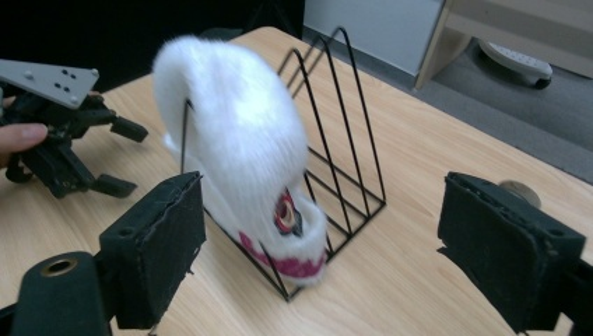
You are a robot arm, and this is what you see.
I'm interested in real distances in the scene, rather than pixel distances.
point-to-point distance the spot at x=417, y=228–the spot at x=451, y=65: 64.3 in
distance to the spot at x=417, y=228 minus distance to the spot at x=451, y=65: -52.1 in
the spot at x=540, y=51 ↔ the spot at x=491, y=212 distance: 54.9 in
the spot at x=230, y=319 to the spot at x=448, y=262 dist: 8.8 in
